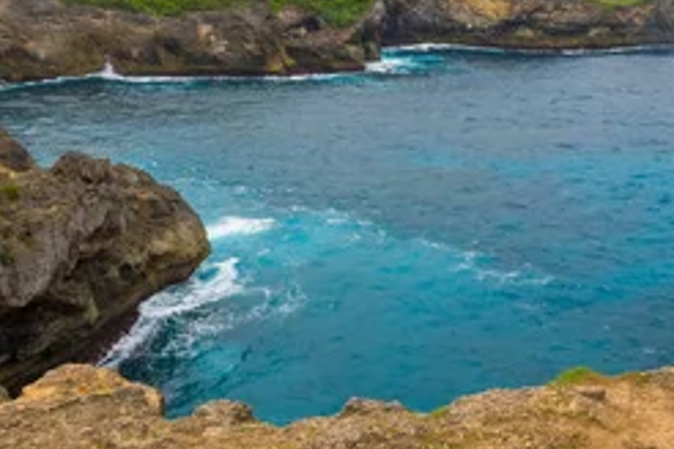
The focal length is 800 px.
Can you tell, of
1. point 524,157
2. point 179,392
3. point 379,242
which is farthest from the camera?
point 524,157

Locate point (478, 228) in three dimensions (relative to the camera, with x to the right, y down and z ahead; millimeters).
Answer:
(7790, 236, 43029)

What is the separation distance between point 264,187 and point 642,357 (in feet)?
97.9

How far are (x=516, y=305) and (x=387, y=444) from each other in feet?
62.4

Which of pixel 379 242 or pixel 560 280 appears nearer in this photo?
pixel 560 280

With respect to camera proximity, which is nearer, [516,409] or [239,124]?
[516,409]

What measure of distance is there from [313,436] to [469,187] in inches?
1420

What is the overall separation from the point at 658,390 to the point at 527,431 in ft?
13.5

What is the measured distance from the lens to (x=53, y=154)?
58606 mm

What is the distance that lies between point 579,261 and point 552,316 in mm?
6335

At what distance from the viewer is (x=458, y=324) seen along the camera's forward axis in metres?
32.5

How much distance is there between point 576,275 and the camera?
3592 centimetres

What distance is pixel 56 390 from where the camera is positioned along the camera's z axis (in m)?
20.9

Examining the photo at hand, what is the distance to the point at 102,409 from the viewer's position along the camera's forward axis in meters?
19.1

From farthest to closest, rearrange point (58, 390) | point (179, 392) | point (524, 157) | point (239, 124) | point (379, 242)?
1. point (239, 124)
2. point (524, 157)
3. point (379, 242)
4. point (179, 392)
5. point (58, 390)

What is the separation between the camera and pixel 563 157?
57.5 m

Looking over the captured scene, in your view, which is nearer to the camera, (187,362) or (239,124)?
(187,362)

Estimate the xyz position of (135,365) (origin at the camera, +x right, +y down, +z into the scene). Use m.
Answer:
(-7.11, 5.18, 31.84)

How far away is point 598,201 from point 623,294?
14342mm

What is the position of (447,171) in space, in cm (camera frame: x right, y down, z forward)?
(779, -367, 5463)

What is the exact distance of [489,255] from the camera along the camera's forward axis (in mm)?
39028

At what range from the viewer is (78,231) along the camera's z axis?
1218 inches

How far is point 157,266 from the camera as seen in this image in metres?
36.6
